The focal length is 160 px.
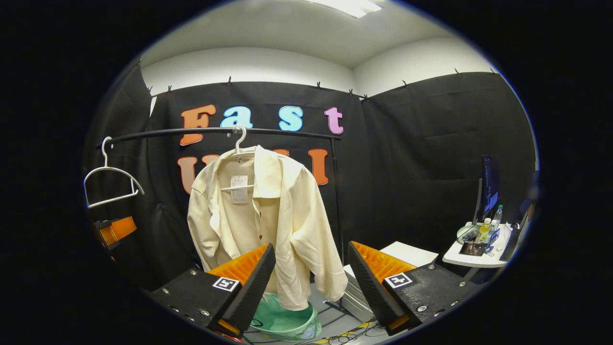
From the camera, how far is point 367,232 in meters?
1.453

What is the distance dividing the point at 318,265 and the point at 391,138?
4.587ft

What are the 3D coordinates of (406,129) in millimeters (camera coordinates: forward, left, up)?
(1112, -886, 479)

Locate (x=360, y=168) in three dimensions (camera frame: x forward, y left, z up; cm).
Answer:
(140.4, -50.7, 8.3)

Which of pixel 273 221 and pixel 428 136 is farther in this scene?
pixel 428 136

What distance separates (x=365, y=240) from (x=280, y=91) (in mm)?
1863

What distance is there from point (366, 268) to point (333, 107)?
59.41 inches

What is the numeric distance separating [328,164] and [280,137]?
1.502 ft

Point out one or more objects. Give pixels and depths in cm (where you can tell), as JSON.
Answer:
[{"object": "monitor", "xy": [488, 191]}, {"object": "black rail", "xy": [214, 130], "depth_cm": 36.6}, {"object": "white box", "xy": [407, 251], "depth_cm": 86.0}, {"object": "white side table", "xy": [479, 261]}, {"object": "cream shirt", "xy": [273, 215], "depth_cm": 40.4}, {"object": "green laundry hamper", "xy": [285, 320]}]

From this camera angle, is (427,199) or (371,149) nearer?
(427,199)

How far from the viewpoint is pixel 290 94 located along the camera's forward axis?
3.799ft

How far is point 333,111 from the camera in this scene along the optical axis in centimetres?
131.7

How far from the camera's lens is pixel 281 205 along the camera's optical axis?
362 mm

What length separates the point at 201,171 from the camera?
409 millimetres

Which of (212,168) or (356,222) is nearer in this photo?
(212,168)

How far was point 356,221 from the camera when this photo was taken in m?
1.382

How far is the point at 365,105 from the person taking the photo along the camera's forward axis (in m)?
1.466

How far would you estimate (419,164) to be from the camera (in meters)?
1.027
